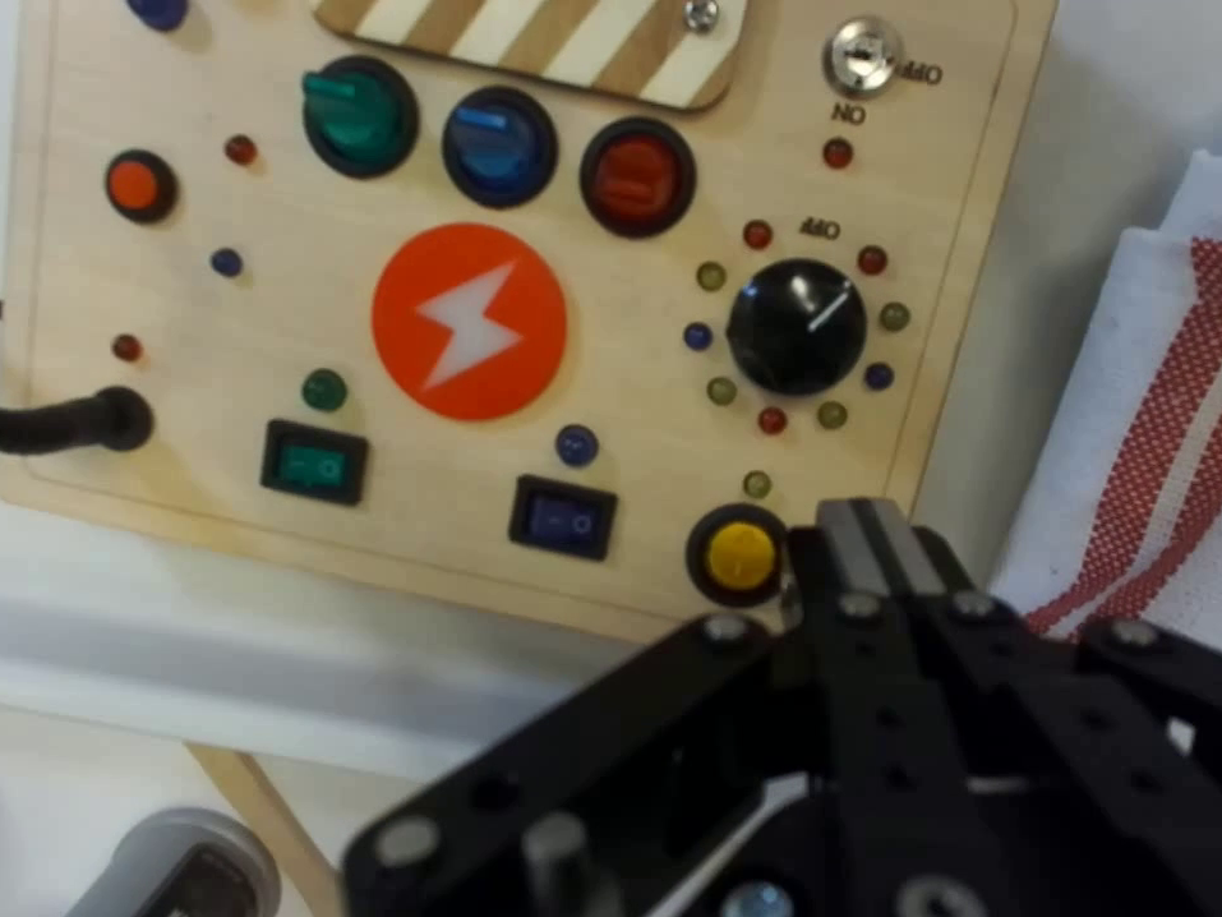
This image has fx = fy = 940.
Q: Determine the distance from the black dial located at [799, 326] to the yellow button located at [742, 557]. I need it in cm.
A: 5.0 centimeters
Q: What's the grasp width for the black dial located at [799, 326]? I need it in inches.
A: 1.0 inches
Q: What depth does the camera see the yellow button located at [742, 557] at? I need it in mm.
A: 195 millimeters
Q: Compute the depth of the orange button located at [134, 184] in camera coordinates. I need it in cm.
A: 18.6 centimeters
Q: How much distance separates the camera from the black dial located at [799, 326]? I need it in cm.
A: 17.7 centimeters
